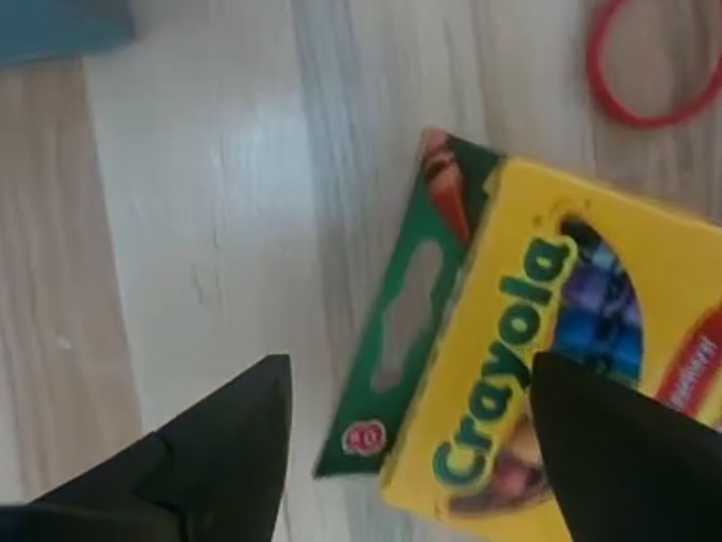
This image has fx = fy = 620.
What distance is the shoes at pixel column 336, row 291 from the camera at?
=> not in this picture
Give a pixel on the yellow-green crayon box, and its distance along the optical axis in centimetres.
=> column 681, row 294, 10.6 centimetres
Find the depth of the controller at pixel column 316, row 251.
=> no controller visible
